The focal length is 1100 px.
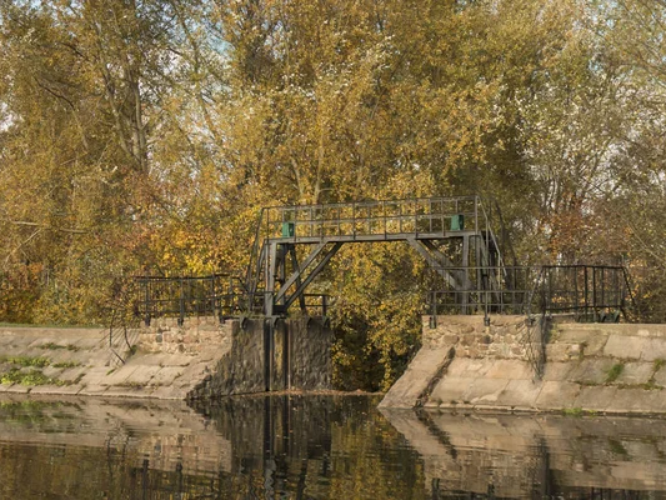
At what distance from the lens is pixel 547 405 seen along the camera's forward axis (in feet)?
67.1

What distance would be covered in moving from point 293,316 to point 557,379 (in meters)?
8.05

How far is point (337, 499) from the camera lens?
11.7 meters

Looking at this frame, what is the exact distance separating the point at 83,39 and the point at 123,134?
12.6 feet

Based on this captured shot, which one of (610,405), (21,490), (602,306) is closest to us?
(21,490)

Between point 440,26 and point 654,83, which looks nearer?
point 654,83

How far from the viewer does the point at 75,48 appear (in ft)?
120

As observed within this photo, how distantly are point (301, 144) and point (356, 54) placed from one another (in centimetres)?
345

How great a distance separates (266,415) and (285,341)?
5.78 metres

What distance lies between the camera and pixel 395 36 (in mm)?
34698

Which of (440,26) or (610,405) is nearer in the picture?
(610,405)

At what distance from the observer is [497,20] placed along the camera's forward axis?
37.1 meters

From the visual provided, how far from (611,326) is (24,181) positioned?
68.8 ft

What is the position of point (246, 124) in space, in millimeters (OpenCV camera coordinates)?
(-2392, -3484, 30441)

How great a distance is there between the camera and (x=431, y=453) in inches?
595

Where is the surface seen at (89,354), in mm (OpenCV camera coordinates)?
(-5862, 2510, 26377)

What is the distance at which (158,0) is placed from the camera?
36439 millimetres

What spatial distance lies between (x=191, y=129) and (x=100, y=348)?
8.21 metres

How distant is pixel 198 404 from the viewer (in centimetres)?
2267

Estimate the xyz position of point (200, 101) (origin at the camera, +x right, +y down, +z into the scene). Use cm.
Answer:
(-396, -443, 3279)

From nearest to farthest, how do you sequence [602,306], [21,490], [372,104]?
1. [21,490]
2. [602,306]
3. [372,104]

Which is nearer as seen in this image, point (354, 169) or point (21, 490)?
point (21, 490)

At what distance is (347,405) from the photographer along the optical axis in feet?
74.9
